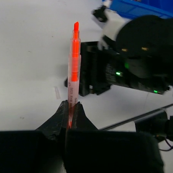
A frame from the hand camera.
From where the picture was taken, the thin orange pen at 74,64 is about 11.9 cm away.
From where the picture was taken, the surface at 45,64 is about 38.1 cm away.
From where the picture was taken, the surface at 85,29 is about 46.4 cm away.
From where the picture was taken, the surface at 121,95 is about 52.2 cm away.
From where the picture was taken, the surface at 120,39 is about 18.2 cm away.
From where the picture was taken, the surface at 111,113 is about 49.0 cm away.
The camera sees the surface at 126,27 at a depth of 18.3 cm.
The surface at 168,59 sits 16.4 cm from the camera.
